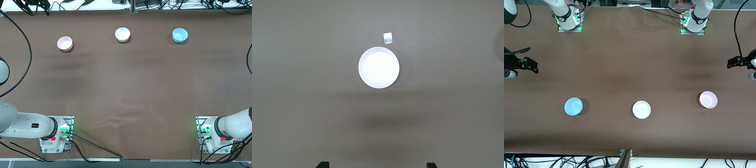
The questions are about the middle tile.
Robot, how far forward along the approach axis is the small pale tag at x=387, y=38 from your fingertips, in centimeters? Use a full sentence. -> The approach depth from the fingertips to the small pale tag at x=387, y=38 is about 35.2 cm.
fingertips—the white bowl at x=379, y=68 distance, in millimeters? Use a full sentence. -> The distance separating the white bowl at x=379, y=68 from the fingertips is 393 mm.
